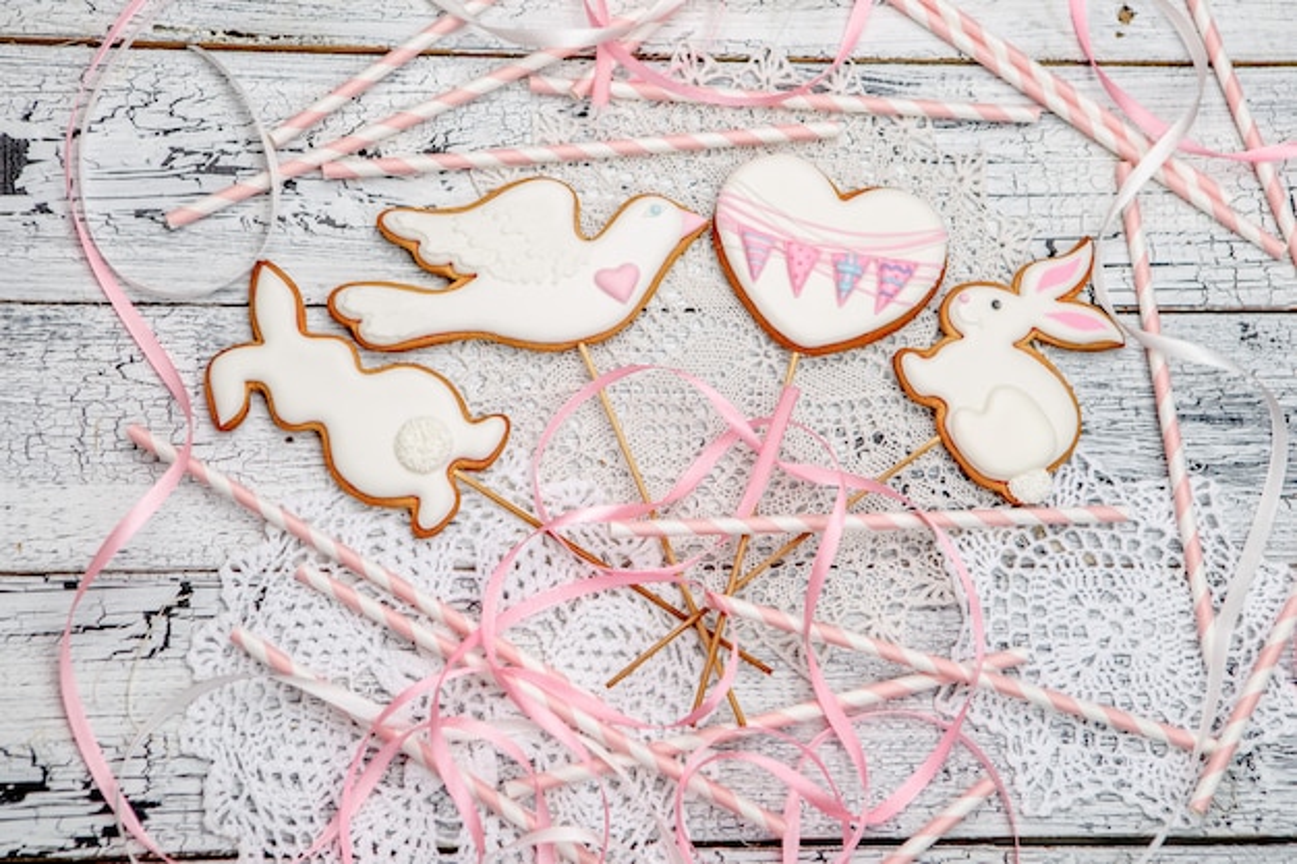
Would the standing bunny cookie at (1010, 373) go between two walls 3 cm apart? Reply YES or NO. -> NO.
